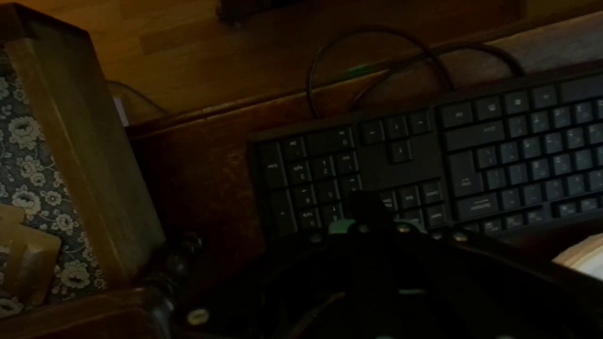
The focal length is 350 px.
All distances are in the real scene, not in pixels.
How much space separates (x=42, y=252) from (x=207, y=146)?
15.1cm

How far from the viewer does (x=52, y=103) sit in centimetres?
20.1

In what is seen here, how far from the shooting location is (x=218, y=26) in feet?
3.68

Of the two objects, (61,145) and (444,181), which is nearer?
(61,145)

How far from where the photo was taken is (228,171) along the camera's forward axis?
0.30 metres

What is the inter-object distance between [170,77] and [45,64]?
1.03 m

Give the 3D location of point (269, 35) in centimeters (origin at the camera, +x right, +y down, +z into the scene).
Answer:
(-10.8, -44.4, 112.5)

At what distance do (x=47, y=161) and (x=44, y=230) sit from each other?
0.06 m

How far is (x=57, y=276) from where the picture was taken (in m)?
0.28

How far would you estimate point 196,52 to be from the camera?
1141 mm

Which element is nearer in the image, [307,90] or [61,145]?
[61,145]

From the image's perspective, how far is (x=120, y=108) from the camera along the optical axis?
3.768 feet

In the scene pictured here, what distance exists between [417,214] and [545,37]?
17.9cm

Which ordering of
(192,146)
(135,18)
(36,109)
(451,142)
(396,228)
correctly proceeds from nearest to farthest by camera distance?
(396,228) → (36,109) → (451,142) → (192,146) → (135,18)

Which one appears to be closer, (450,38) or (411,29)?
(450,38)

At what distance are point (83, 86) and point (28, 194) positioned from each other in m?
0.10

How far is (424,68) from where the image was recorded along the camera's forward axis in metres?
0.29

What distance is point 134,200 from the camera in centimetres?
26.2

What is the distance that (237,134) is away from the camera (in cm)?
29.6

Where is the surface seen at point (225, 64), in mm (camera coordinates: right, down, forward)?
(-256, -356, 1148)

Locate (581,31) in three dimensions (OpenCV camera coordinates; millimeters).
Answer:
(227, -114, 282)

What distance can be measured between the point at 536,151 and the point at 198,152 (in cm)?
27.4

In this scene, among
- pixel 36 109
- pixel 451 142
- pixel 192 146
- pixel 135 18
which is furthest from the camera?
pixel 135 18
